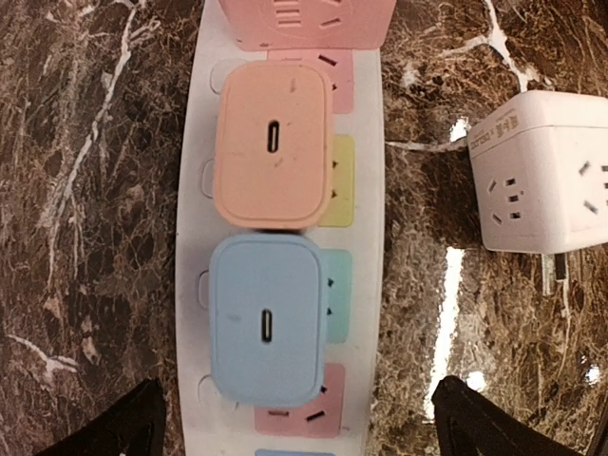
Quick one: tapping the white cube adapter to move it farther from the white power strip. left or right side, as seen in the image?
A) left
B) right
A
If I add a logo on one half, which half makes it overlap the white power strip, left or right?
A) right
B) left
B
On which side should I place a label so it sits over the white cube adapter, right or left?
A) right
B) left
A
